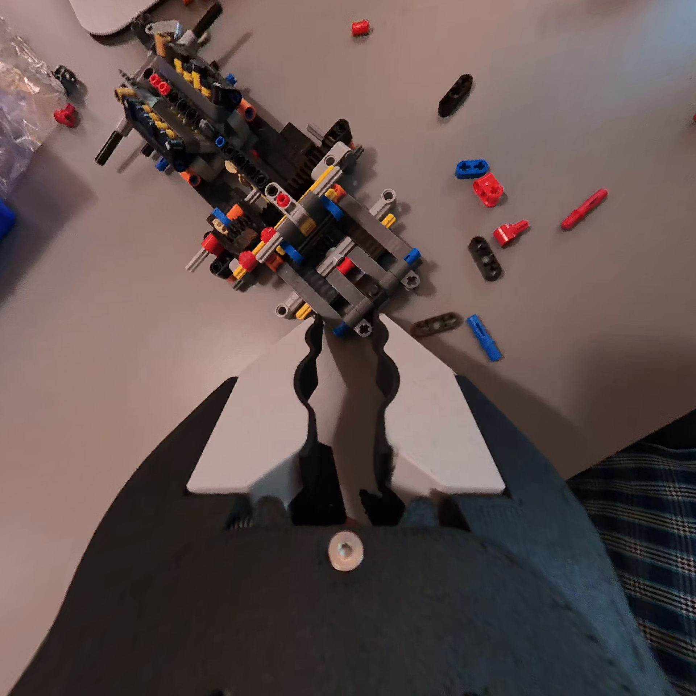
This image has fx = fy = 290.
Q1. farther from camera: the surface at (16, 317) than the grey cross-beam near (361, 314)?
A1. yes

